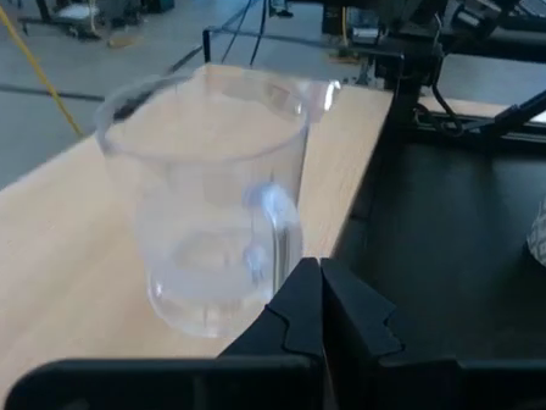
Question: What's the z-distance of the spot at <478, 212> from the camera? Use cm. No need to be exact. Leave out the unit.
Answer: 46

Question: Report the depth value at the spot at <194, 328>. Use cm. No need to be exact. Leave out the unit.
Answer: 17

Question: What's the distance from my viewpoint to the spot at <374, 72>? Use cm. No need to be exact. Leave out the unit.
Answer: 59

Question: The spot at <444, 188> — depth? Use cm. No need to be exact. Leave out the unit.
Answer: 50

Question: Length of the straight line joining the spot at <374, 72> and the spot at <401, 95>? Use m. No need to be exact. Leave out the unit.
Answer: 0.05

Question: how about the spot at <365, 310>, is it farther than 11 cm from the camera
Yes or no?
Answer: no

